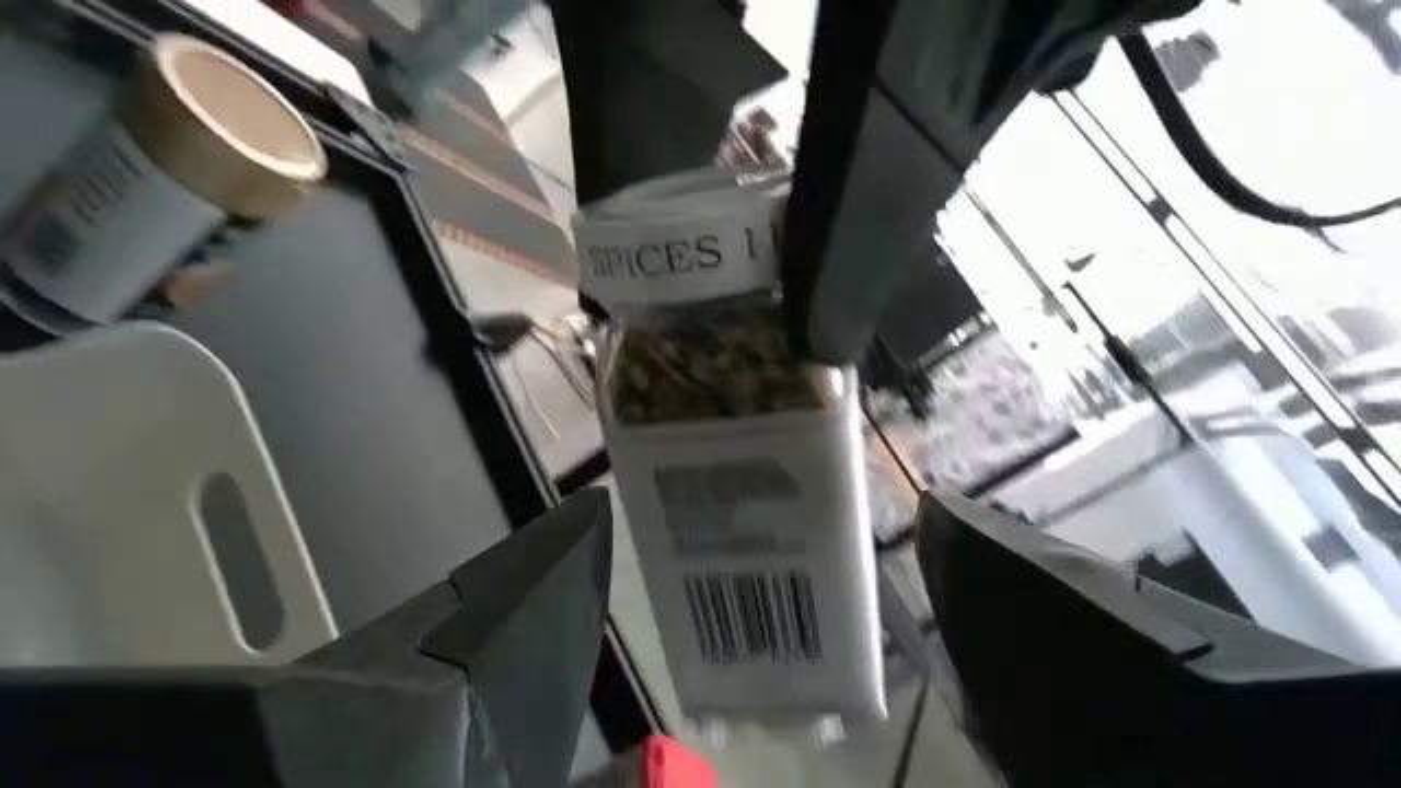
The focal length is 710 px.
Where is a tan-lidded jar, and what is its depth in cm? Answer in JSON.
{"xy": [198, 165], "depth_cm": 23.3}
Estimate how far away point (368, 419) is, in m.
0.387
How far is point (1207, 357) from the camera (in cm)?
309.9
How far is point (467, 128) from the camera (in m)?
3.354
